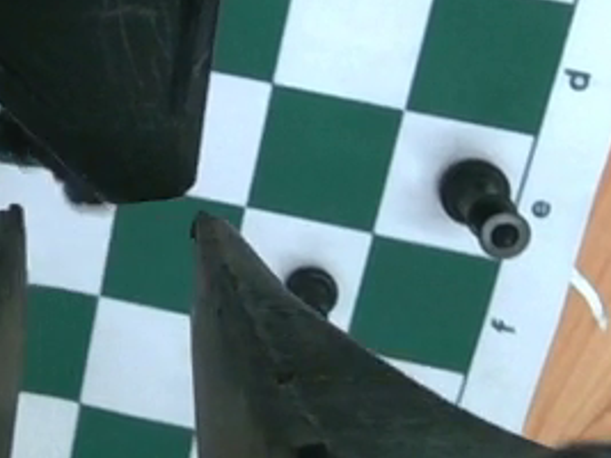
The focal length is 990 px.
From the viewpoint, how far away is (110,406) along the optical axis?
30.9 centimetres

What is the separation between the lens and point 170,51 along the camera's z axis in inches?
4.43

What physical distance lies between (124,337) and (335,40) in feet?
0.358

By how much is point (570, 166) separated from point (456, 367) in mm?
68

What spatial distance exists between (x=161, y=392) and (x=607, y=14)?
0.167m

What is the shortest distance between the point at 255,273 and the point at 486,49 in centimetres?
17.7

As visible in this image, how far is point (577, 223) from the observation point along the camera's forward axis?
0.974 ft

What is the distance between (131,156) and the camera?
0.385 feet

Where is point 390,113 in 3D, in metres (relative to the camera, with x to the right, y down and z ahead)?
(0.022, -0.033, 0.283)

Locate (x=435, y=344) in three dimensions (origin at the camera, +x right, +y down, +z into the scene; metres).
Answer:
(0.036, 0.033, 0.308)

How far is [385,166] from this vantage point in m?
0.288

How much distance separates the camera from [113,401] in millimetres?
309

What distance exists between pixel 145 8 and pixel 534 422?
241 millimetres

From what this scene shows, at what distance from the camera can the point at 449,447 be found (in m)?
0.074

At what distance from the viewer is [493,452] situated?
7.4 cm

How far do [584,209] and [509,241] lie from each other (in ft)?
0.153

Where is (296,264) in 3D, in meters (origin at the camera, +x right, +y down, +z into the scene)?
(-0.004, 0.010, 0.297)

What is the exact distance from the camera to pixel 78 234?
28.9 centimetres
